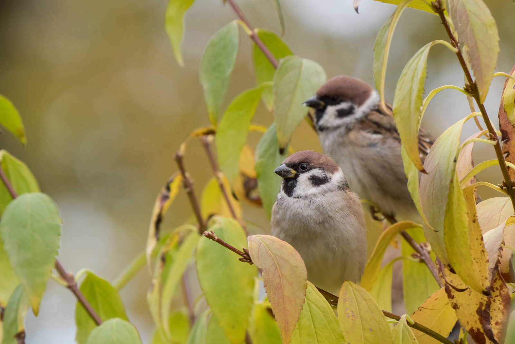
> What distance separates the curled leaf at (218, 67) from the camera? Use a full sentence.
The z-distance from the camera to the curled leaf at (218, 67) is 32.4 centimeters.
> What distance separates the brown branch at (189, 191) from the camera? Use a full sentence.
The z-distance from the camera to the brown branch at (189, 191) is 33.8 centimeters.
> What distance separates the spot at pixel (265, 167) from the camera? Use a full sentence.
The z-distance from the camera to the spot at pixel (265, 167) is 32.2 centimeters.
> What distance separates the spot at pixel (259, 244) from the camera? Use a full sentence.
The z-distance from the camera to the spot at pixel (259, 244) is 23.5 centimeters.
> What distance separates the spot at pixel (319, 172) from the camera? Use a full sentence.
The z-distance from the camera to the spot at pixel (319, 172) is 36.1 centimeters.
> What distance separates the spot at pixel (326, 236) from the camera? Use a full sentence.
The z-distance from the camera to the spot at pixel (326, 236) is 32.6 centimeters.
